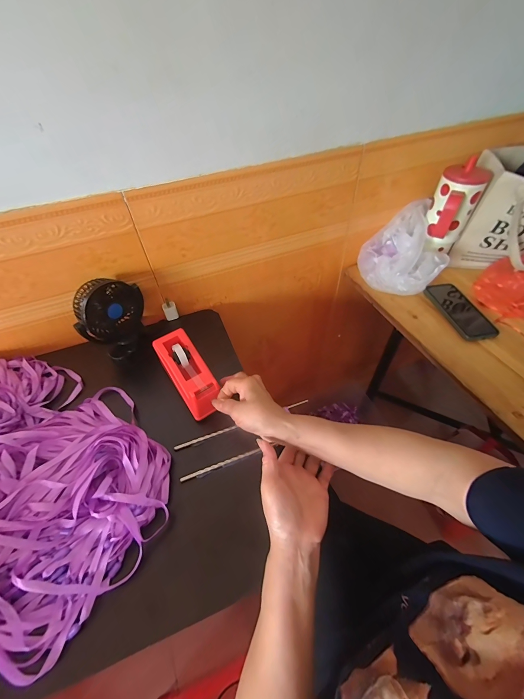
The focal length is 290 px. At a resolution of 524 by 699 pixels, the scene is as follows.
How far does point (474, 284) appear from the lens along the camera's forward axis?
68.0 centimetres

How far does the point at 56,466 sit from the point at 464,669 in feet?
1.501

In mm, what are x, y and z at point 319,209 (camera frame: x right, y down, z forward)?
(125, -301, 625)

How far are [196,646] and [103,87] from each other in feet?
4.568

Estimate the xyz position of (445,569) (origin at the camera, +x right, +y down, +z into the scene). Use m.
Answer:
(0.187, 0.224, 0.296)

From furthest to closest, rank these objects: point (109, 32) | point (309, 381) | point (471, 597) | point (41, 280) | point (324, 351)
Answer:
point (309, 381) → point (324, 351) → point (41, 280) → point (109, 32) → point (471, 597)

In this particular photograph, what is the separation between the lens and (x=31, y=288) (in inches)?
20.11

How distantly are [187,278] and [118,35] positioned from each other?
34.8 centimetres

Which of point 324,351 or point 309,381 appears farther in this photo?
point 309,381

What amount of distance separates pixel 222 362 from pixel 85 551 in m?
0.436

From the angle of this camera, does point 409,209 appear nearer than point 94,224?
No

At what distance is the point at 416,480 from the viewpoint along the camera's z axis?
0.348 metres

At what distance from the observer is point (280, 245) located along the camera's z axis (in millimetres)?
650

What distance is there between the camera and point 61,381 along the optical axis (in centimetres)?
53.4

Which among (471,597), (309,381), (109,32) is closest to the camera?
(471,597)

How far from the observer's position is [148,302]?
1.988ft

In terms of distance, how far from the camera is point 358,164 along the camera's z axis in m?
0.592

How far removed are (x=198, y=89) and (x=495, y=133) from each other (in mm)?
704

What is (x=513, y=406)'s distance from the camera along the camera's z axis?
1.610 ft

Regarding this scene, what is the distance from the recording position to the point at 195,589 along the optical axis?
364 mm

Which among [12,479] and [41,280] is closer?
[12,479]

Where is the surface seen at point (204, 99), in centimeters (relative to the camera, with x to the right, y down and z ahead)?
(-8.6, -37.7, 43.7)

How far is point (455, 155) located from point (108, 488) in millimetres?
980
